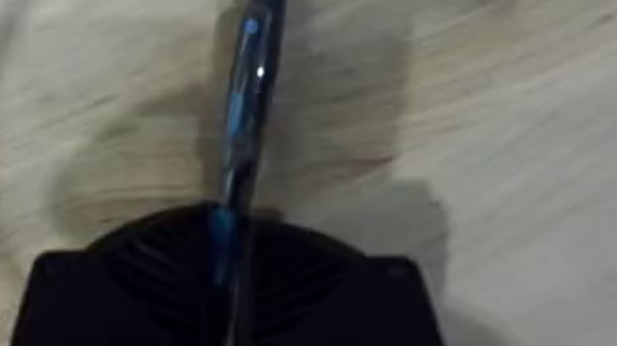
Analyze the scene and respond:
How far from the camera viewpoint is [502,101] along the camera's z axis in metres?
0.224

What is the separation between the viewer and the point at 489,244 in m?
0.230

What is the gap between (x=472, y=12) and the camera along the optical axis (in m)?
0.219

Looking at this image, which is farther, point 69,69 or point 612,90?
point 612,90

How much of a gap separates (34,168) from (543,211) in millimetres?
164

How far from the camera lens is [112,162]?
212mm

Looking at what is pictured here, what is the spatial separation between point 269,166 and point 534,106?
85 millimetres

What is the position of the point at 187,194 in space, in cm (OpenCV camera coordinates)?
(-3.9, 0.7, 21.7)

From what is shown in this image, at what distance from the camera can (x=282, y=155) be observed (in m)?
0.218

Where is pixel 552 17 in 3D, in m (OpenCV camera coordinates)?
(0.075, -0.048, 0.222)

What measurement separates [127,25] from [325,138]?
0.235 feet

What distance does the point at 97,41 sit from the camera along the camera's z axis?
0.207 metres

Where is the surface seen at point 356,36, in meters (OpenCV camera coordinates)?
(0.015, -0.043, 0.216)

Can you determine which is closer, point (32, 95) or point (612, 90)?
point (32, 95)

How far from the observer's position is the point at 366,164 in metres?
0.222

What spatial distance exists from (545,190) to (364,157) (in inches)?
2.32

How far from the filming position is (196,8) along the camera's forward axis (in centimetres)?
20.9

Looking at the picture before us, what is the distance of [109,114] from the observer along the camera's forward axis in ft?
0.689

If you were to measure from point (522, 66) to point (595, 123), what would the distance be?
0.030 metres

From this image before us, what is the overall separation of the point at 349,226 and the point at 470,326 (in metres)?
0.053
